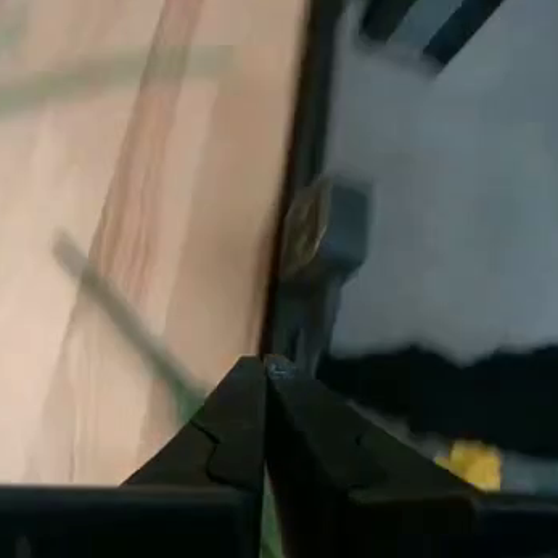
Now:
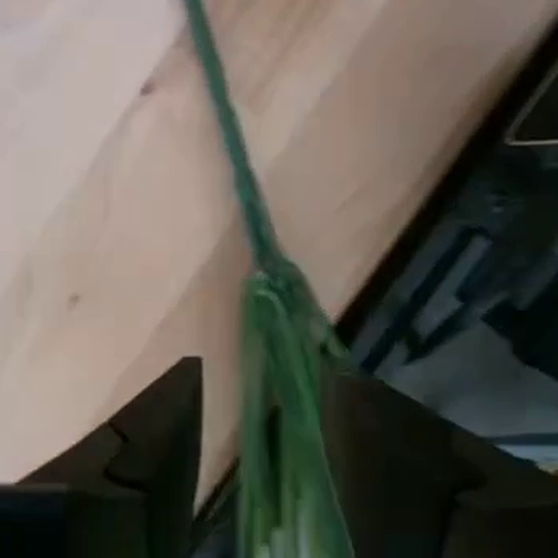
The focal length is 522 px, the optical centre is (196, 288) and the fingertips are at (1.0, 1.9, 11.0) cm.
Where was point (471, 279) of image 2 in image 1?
[305, 346]
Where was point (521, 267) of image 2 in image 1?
[319, 331]
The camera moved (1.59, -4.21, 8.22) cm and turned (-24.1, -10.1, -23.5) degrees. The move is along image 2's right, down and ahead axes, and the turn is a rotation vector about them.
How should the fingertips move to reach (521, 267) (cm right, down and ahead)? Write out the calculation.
Same point in image 1: (319, 331)
Lens distortion: small
Without the rotation = (319, 331) rotated by (24.1, 10.1, 23.5) degrees = (443, 179)
Shift in y = 179 − 267 = -88 px
Pixels from centre = 179 − 288 = -109 px
Depth = (focal length × move down − pixels from centre × move ahead) / shift = (522 × (-4.21) − (-109) × 8.22) / (-88) = (-2197.62 − (-895.98)) / (-88) = -1301.64 / (-88) = 14.8 cm
Right of the camera = (x − centre x) × depth / focal length = (521 − 196) × 14.8 / 522 = 9.2 cm
Down from the camera = (y − centre y) × depth / focal length = (267 − 288) × 14.8 / 522 = -0.6 cm
From the fingertips = (right, down, depth) − fingertips = (9.2, -0.6, 14.8) − (1.0, 1.9, 11.0) = (8.2, -2.5, 3.8) cm
Between the fingers? no
